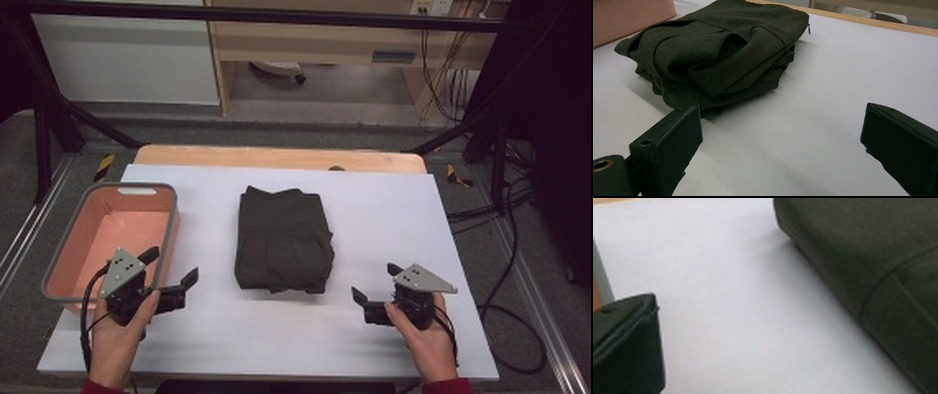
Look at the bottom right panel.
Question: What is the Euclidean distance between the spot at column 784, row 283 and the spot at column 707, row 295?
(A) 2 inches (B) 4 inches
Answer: A

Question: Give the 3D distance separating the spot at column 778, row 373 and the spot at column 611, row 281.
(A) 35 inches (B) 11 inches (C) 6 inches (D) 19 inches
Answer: C

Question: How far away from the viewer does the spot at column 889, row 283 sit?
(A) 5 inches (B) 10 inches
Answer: B

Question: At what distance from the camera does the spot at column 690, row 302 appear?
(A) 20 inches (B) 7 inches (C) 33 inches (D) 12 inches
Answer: D

